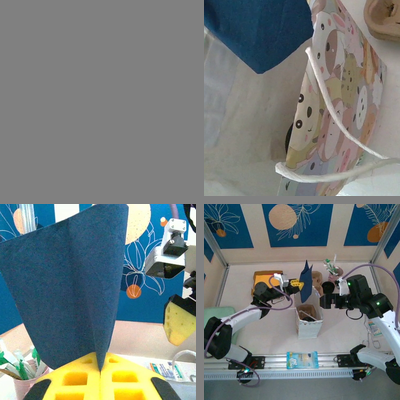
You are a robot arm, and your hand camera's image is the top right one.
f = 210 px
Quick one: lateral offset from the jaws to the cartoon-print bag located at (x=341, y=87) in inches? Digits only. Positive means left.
-1.4

